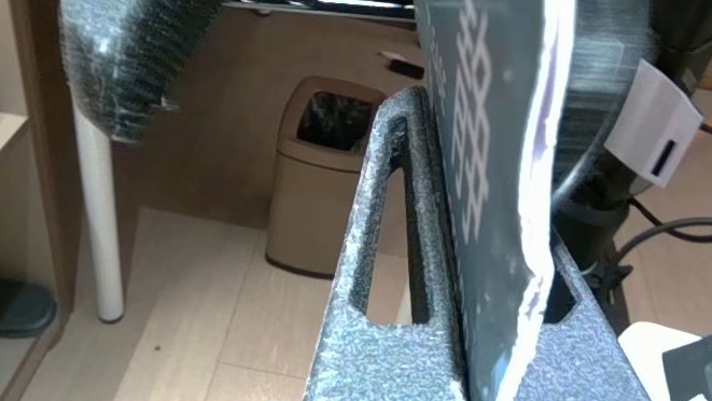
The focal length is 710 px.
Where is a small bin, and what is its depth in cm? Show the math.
Pixel: (333, 106)
Edges: (286, 269), (341, 81)
Span in pixels = sqrt((341 - 286)^2 + (269 - 81)^2) = 196 px
True span ≈ 34.3 cm
Depth = focal length * true span / span in pixels = 710 * 34.3 / 196 = 124.2 cm
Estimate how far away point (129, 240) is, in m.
1.251
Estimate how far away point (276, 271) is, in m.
1.252
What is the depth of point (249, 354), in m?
1.115
